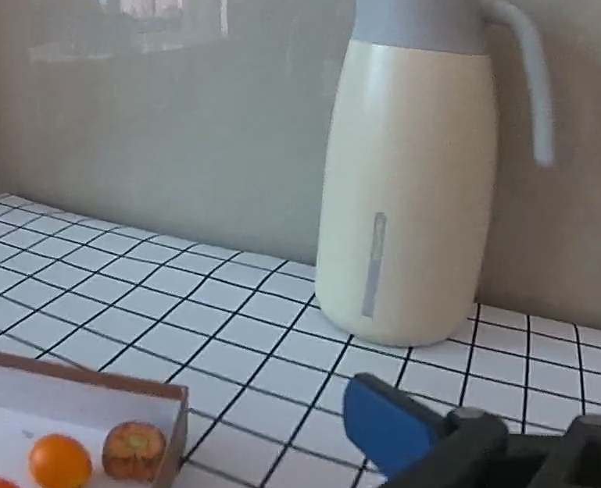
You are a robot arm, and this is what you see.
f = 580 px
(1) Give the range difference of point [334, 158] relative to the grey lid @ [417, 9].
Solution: about 2.6 inches
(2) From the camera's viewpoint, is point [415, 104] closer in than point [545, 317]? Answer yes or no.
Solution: yes
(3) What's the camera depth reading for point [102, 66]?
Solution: about 22.4 inches
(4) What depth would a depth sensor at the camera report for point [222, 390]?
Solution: about 14.8 inches
